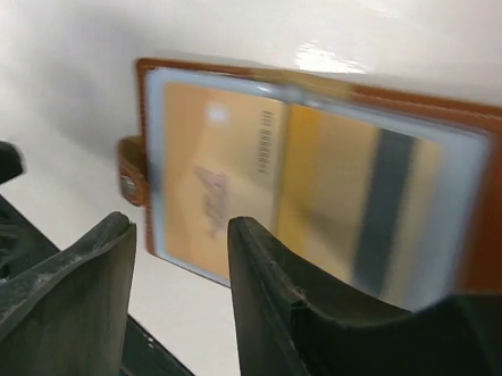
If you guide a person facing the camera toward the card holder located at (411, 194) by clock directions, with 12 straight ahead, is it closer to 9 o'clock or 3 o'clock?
9 o'clock
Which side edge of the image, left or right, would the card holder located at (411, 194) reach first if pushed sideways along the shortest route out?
right
